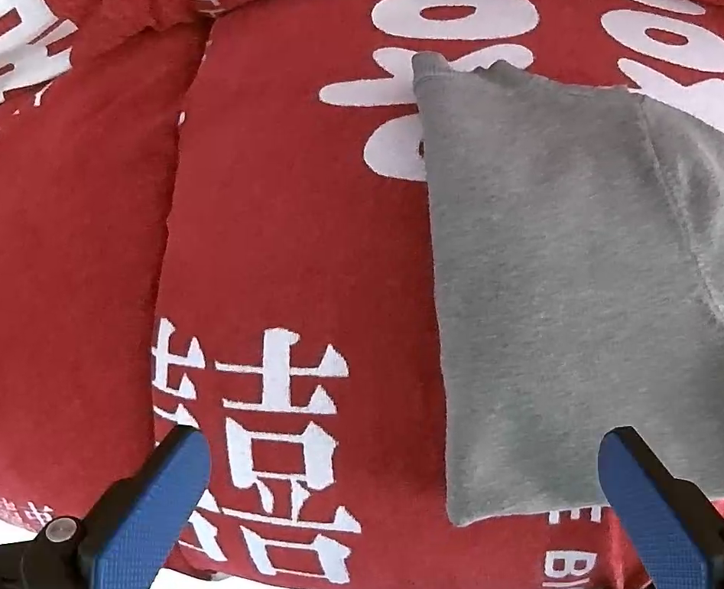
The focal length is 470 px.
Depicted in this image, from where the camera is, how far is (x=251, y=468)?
0.32m

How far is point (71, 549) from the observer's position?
6.6 centimetres

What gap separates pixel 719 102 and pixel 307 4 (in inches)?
15.09

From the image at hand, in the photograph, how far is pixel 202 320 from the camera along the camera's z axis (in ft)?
1.14

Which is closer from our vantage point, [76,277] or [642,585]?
[642,585]

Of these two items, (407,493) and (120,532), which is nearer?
(120,532)

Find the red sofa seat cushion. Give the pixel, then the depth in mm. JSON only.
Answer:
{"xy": [285, 200], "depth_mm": 343}

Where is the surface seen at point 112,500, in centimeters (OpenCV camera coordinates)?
(-5.3, 4.2, 8.1)

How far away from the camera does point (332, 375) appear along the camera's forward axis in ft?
1.03

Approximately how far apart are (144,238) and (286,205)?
0.14m

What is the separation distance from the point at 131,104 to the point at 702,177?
486 mm

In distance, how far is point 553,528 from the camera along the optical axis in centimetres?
28.8

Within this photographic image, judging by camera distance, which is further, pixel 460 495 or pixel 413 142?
pixel 413 142

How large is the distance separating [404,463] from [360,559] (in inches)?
3.66

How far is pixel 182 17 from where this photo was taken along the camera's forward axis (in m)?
0.39

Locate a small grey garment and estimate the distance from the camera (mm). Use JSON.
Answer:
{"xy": [583, 269], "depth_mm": 249}

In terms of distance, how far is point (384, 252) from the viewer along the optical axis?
1.048 ft

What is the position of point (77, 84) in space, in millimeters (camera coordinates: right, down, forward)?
(-300, -214, 389)

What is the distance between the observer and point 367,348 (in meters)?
0.31
